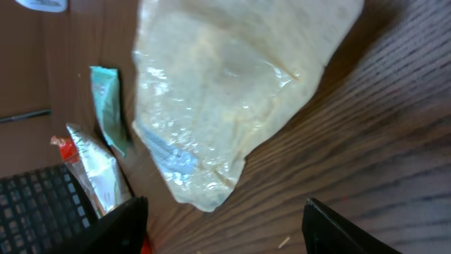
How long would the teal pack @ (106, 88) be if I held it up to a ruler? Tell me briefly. Looks like 0.110 meters.
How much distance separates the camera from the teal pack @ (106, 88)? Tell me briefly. Roughly 0.304 meters.
